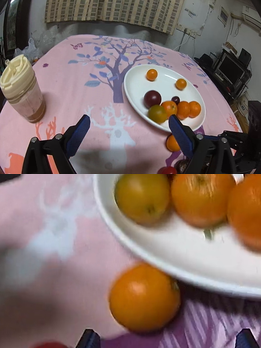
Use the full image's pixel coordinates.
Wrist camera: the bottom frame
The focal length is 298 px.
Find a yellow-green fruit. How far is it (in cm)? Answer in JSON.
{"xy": [142, 195], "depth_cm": 17.9}
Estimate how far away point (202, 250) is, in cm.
18.5
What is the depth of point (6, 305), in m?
0.198
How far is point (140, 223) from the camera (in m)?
0.195
